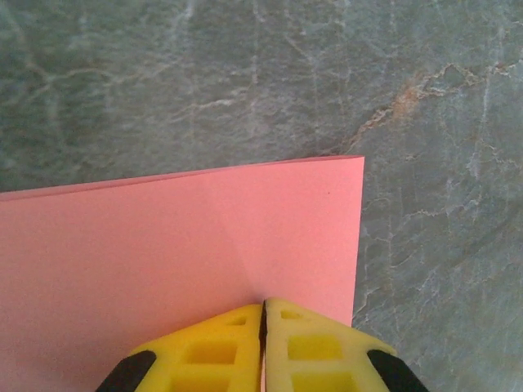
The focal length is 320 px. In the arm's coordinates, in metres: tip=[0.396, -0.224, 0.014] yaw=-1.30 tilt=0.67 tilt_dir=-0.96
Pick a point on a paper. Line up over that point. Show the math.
Paper: at (113, 265)
Going straight down, the gripper lands at: (261, 315)
Error right in the image ≈ -0.037 m
Error up in the image ≈ 0.027 m
Image right, in the arm's axes = (cos(yaw), sin(yaw)) = (cos(-1.30), sin(-1.30)) = (0.267, -0.964)
Image up, in the arm's axes = (-sin(yaw), cos(yaw)) = (0.964, 0.267)
Move = error right · image right + error up · image up = -0.037 · (0.267, -0.964) + 0.027 · (0.964, 0.267) = (0.016, 0.043) m
Target = tip + move = (0.396, -0.224) + (0.016, 0.043) = (0.412, -0.181) m
Length of the move = √(0.016² + 0.043²) = 0.046 m
Lined up already (within 0.02 m)? 0.046 ≥ 0.02, so no
